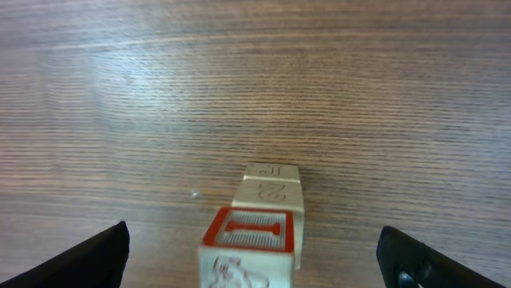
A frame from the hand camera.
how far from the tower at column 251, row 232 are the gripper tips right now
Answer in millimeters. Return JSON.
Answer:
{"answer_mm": 8}
